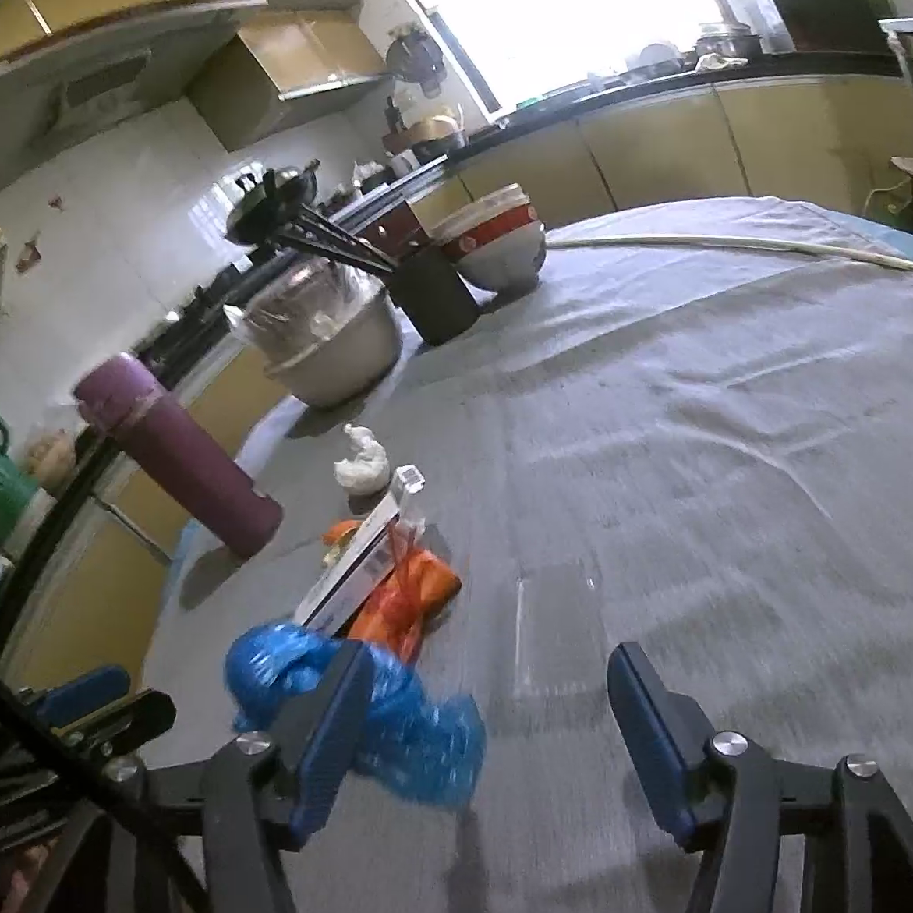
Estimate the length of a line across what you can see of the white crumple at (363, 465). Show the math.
Actual size ≈ 4.8 cm
Endpoints: (356, 494), (372, 433)
Apparent size = √((372 − 356)² + (494 − 433)²) = 63 px
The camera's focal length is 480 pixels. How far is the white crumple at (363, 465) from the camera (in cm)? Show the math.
Depth = focal length × actual size / apparent size = 480 × 4.8 / 63 = 36.6 cm
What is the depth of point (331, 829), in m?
0.194
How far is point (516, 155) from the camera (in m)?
1.166
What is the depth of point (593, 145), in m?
1.064
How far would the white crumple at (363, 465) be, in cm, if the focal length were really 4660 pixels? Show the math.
Depth = focal length × actual size / apparent size = 4660 × 4.8 / 63 = 355.0 cm
